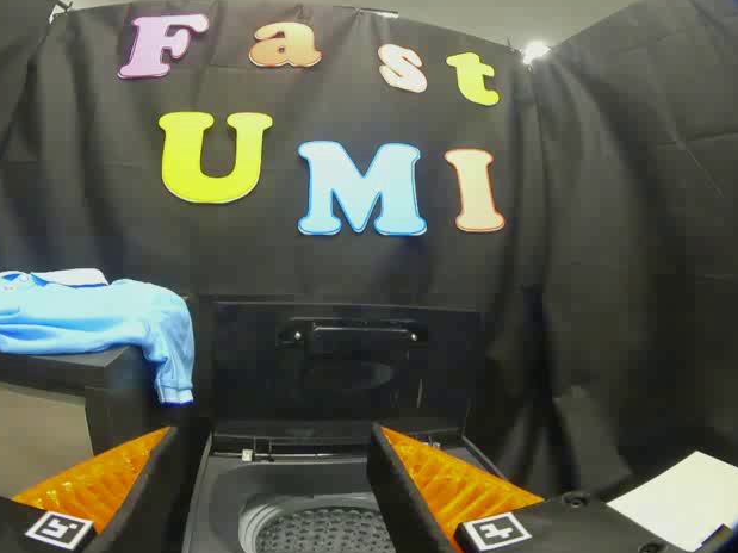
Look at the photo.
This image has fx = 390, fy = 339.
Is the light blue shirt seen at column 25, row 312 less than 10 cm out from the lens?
no
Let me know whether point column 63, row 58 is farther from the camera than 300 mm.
yes
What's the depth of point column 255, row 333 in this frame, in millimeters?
about 447 mm
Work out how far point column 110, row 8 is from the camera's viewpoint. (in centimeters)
about 81.3 cm
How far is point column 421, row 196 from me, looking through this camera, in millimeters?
about 1115 mm
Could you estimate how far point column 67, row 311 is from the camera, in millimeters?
about 217 mm
